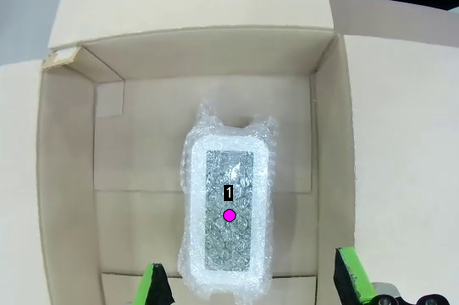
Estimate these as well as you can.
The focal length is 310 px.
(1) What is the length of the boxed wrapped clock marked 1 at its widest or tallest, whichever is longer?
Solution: Roughly 6 in.
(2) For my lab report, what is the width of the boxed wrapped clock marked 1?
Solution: Roughly 3 in.
